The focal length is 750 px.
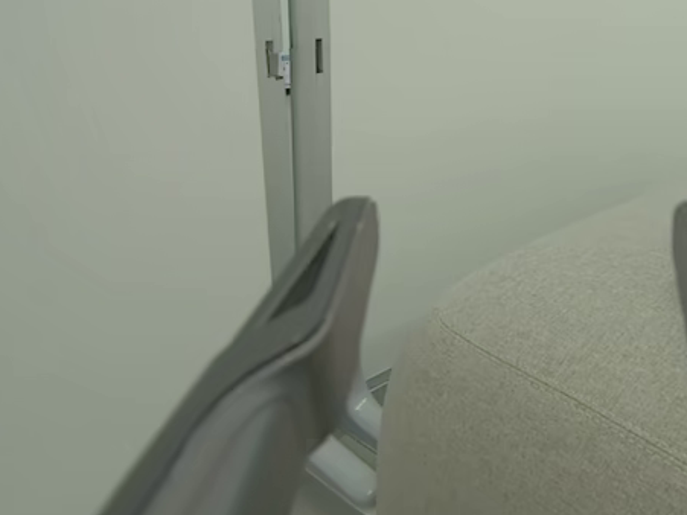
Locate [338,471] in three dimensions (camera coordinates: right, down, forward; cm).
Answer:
(-0.1, 21.0, 77.2)

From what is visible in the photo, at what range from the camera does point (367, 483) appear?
0.757 meters

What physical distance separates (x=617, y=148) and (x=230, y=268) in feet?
2.112

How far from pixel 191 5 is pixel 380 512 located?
0.441 metres

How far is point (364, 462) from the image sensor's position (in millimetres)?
790

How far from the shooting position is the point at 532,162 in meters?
0.972

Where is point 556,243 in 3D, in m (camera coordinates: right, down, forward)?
(0.178, -0.010, 0.611)

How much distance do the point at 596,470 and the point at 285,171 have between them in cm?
43.1

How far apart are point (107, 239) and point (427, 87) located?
363 millimetres

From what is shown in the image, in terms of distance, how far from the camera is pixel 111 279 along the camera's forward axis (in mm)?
679

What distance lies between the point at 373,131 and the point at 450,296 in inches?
10.46

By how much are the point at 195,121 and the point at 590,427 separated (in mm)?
421

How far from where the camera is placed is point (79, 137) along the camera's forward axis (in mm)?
623

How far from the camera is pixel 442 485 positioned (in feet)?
1.752

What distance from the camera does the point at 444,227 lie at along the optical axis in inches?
35.75

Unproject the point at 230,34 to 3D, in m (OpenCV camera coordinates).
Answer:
(-0.096, -0.193, 0.665)

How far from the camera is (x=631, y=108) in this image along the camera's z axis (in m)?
1.081

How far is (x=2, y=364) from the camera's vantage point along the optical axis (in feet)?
2.129
